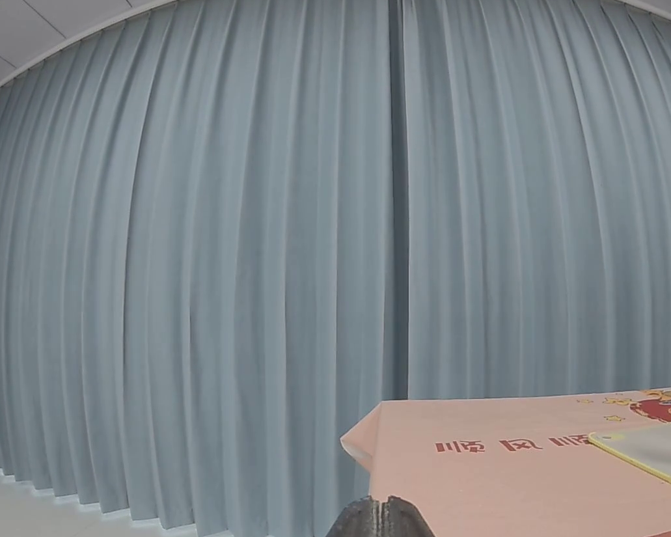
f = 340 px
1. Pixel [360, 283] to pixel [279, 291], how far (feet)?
1.0 ft
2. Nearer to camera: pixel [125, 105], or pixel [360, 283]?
Pixel [360, 283]
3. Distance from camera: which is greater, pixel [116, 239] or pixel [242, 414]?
Pixel [116, 239]
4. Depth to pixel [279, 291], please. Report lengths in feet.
4.2 ft
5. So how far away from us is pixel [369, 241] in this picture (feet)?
4.2 ft
